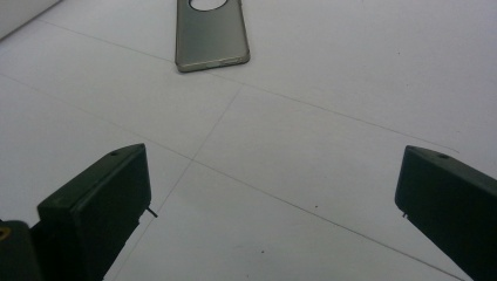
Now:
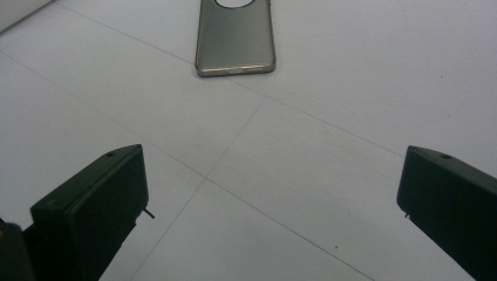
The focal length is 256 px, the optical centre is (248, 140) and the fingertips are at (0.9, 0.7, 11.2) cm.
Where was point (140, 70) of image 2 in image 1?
[123, 72]
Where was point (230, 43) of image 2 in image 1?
[207, 40]
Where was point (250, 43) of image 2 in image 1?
[225, 39]
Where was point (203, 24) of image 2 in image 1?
[180, 26]
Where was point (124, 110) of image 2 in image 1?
[111, 108]
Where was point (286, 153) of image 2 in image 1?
[265, 131]
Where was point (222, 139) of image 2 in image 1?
[205, 125]
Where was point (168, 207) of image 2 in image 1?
[158, 189]
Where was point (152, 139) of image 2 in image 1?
[140, 131]
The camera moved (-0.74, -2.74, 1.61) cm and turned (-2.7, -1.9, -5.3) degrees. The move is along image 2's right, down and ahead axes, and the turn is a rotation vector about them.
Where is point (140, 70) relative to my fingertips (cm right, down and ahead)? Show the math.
Same point in image 1: (123, 72)
Lens distortion: small
With the camera's turn undone = (123, 72) rotated by (2.7, 1.9, 5.3) degrees = (139, 49)
Shift in y = 49 - 70 = -21 px
Pixels from centre = 49 - 140 = -91 px
Depth = (focal length * move down - pixels from centre * move ahead) / shift = (256 * (-2.74) - (-91) * 1.61) / (-21) = (-701.44 - (-146.51)) / (-21) = -554.93 / (-21) = 26.4 cm
Right of the camera = (x - centre x) * depth / focal length = (140 - 248) * 26.4 / 256 = -11.1 cm
Down from the camera = (y - centre y) * depth / focal length = (70 - 140) * 26.4 / 256 = -7.2 cm
From the fingertips = (right, down, depth) - fingertips = (-11.1, -7.2, 26.4) - (0.9, 0.7, 11.2) = (-12.0, -7.9, 15.2) cm
If I closed now, would that point be between the fingertips? no
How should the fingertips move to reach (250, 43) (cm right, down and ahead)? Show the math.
Same point in image 1: (225, 39)
Lens distortion: small
With the camera's turn undone = (225, 39) rotated by (2.7, 1.9, 5.3) degrees = (243, 24)
Shift in y = 24 - 43 = -19 px
Pixels from centre = 24 - 140 = -116 px
Depth = (focal length * move down - pixels from centre * move ahead) / shift = (256 * (-2.74) - (-116) * 1.61) / (-19) = (-701.44 - (-186.76)) / (-19) = -514.68 / (-19) = 27.1 cm
Right of the camera = (x - centre x) * depth / focal length = (250 - 248) * 27.1 / 256 = 0.2 cm
Down from the camera = (y - centre y) * depth / focal length = (43 - 140) * 27.1 / 256 = -10.3 cm
From the fingertips = (right, down, depth) - fingertips = (0.2, -10.3, 27.1) - (0.9, 0.7, 11.2) = (-0.7, -11.0, 15.9) cm
If I closed now, would that point be between the fingertips? no
